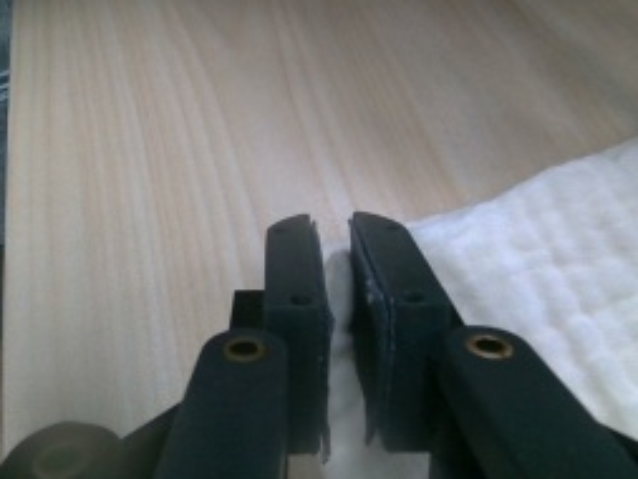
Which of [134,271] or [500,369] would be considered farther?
[134,271]

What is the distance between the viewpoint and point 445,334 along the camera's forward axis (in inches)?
2.92

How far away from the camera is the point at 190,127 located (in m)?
0.15

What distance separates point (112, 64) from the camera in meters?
0.16

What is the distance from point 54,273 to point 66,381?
2.8 cm

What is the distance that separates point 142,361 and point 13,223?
2.22 inches

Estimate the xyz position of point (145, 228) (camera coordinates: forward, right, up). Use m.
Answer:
(0.132, -0.043, 0.003)

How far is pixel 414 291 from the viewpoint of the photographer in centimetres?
7.8

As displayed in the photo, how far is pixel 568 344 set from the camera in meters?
0.11

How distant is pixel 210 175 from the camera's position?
0.449ft

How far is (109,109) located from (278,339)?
0.11m

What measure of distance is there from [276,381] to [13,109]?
0.462 ft

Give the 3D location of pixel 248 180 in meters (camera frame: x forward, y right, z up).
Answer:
(0.135, -0.018, 0.015)

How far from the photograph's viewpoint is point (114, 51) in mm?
166

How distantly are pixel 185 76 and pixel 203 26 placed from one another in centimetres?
2.1

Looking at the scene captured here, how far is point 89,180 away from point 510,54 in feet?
0.38

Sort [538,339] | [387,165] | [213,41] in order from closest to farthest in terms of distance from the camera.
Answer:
1. [538,339]
2. [387,165]
3. [213,41]

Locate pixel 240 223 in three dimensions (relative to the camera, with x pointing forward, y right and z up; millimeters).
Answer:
(129, -19, 4)

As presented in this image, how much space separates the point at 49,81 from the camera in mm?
163

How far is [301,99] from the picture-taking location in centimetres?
14.5

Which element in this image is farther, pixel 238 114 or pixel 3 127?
pixel 3 127

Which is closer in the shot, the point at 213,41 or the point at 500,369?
the point at 500,369

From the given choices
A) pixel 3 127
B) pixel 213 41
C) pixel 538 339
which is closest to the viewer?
pixel 538 339
